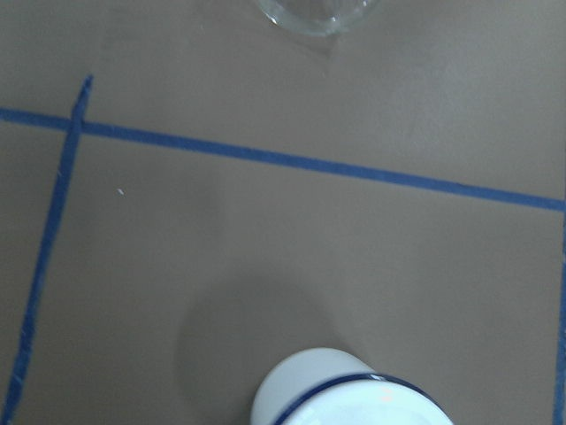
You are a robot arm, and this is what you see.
> Camera distance of the spot at pixel (479, 124)? Reply in plain English.
Roughly 34.2 centimetres from the viewpoint.
> Can you tell how far the spot at pixel (86, 331) is from the camera? Reply in plain English.
Around 28.5 centimetres.
> So how far away from us is the spot at pixel (185, 45) in this picture? Reply in plain English.
Somewhere near 31.7 centimetres.
